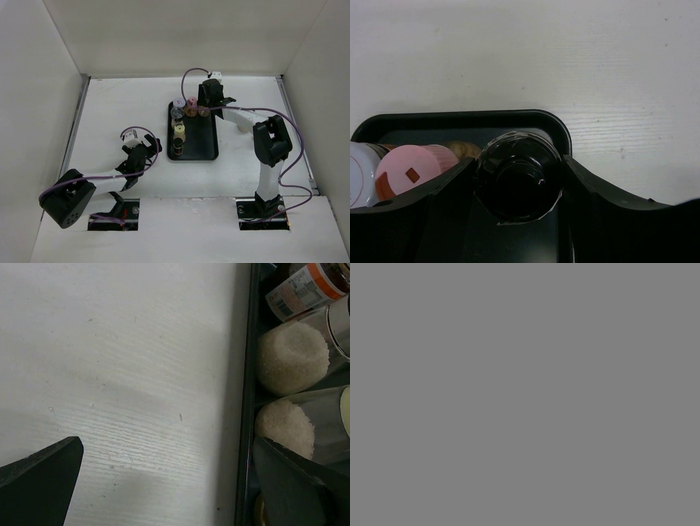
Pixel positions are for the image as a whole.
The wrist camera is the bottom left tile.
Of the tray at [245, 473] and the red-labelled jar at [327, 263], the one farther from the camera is the red-labelled jar.
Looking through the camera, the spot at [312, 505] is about 8.3 centimetres away.
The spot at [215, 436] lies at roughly 22.9 centimetres from the camera.
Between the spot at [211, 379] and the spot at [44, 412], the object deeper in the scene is the spot at [211, 379].
